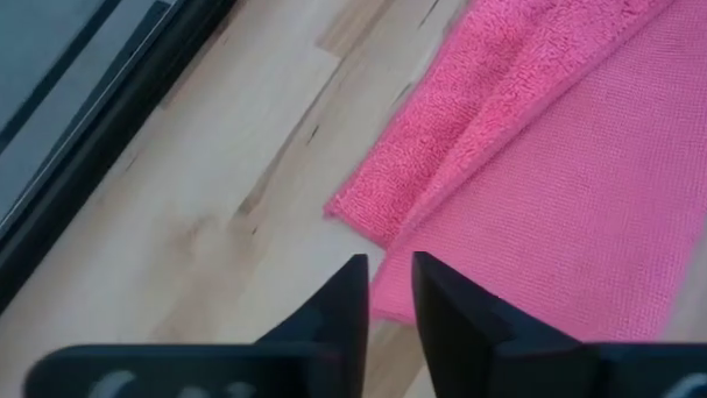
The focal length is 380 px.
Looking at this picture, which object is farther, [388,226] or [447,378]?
[388,226]

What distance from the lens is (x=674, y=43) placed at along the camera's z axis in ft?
0.655

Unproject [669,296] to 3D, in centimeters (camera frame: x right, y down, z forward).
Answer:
(14.4, 4.4, 16.9)

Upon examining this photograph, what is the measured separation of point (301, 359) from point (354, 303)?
0.039m

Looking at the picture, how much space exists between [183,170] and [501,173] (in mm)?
186

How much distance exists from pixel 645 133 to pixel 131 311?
29.6cm

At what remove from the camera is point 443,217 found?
0.193 meters

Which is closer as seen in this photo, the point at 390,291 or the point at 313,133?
the point at 390,291

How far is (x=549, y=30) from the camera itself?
20.6cm

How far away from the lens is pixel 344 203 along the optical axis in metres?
0.209

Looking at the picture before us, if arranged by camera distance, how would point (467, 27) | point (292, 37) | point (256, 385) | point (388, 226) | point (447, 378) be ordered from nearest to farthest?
point (256, 385) → point (447, 378) → point (388, 226) → point (467, 27) → point (292, 37)

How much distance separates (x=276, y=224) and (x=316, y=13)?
0.141 m

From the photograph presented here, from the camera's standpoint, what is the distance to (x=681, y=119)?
0.189 metres

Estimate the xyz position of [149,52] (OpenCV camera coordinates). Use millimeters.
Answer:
(-132, -94, 243)

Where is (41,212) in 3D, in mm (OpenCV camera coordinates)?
(-189, 8, 226)

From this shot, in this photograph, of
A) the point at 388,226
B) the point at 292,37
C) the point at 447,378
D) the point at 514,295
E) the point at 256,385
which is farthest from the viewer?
the point at 292,37

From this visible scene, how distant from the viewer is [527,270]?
0.179m

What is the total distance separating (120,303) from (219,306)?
0.064m

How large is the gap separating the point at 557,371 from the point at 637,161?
0.193 m

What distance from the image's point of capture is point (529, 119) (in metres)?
0.193

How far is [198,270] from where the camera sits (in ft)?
0.705

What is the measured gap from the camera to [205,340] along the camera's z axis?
0.203m
